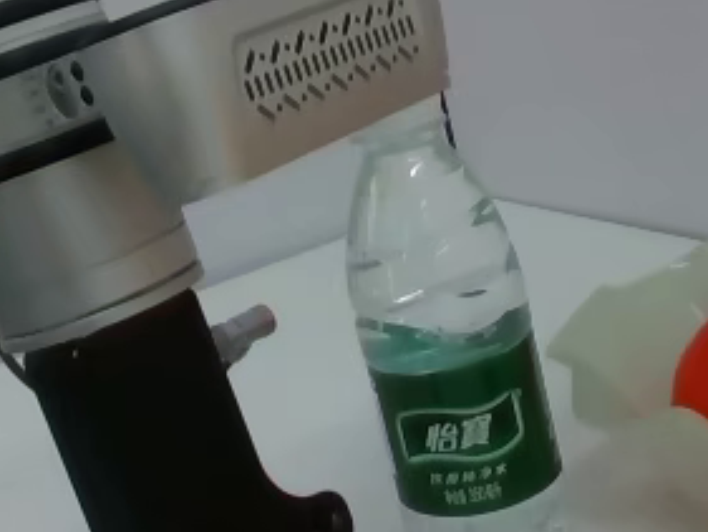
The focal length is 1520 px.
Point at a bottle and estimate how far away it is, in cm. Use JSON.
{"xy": [457, 369], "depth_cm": 49.9}
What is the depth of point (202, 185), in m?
0.359
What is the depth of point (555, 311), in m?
0.789
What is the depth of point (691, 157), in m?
0.837
